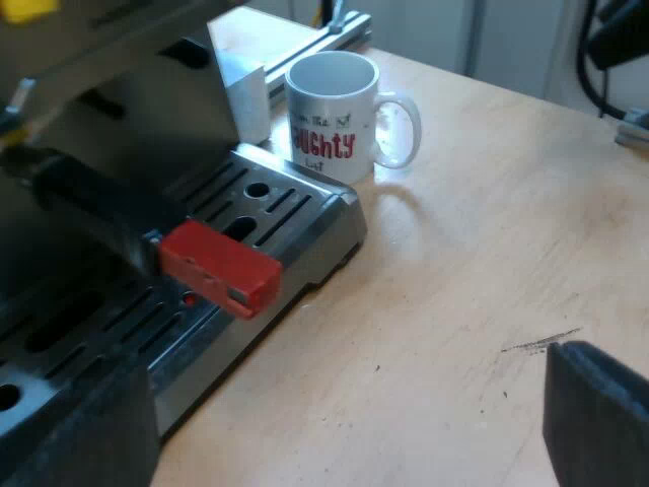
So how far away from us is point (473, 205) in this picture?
54.9 centimetres.
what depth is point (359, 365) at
42.7 centimetres.
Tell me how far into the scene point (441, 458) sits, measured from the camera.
37.7 centimetres.
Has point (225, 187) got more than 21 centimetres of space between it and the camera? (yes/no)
Yes.
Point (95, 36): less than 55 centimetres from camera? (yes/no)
Yes.
